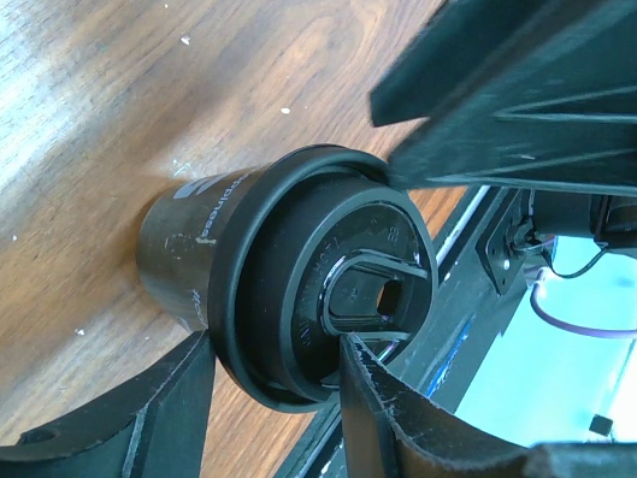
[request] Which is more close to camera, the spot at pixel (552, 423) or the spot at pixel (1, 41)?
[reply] spot at pixel (1, 41)
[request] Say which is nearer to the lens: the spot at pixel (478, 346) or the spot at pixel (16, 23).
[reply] spot at pixel (16, 23)
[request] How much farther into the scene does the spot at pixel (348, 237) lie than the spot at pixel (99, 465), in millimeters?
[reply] 85
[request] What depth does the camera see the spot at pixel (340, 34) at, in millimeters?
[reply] 281
